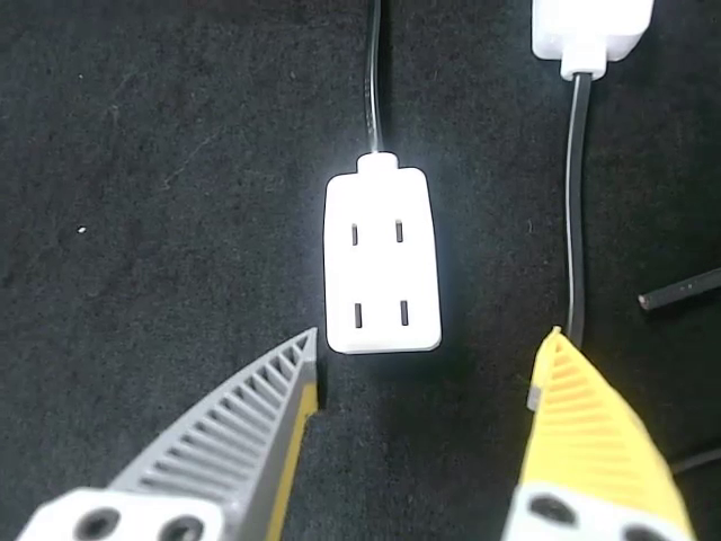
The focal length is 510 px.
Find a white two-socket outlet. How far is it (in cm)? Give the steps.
Location: (379, 241)
Edges: (376, 154), (385, 351)
Size in the image = sqrt((385 - 376)**2 + (351 - 154)**2) = 197 px
Actual size ~ 5.6 cm
Depth = focal length * actual size / size in the image = 510 * 5.6 / 197 = 14.5 cm
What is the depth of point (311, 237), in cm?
15.4
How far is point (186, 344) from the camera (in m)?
0.155
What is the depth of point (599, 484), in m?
0.077
